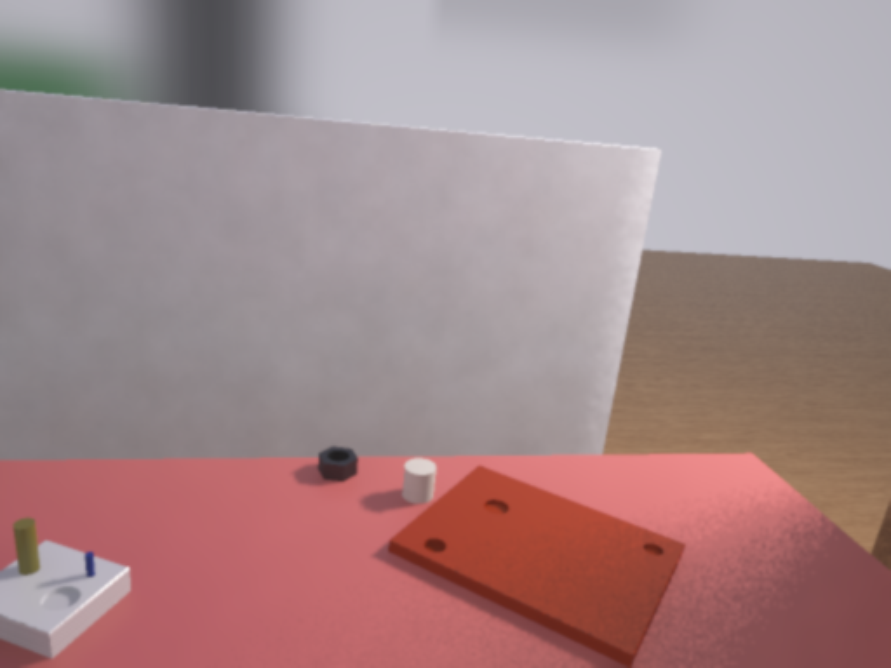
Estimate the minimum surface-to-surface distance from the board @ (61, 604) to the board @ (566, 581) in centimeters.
About 18.2 cm.

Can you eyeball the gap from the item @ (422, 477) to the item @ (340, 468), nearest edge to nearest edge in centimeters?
About 4.9 cm.

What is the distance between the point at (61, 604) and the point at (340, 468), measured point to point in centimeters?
About 24.1 cm.

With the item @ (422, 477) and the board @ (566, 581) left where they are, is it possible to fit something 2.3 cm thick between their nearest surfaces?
No.

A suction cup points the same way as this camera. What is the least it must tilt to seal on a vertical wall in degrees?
About 19°.

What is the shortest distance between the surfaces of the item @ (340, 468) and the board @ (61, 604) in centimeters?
About 19.0 cm.

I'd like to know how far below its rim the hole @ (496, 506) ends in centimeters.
About 0.5 cm.

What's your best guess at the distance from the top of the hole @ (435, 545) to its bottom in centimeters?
About 0.7 cm.

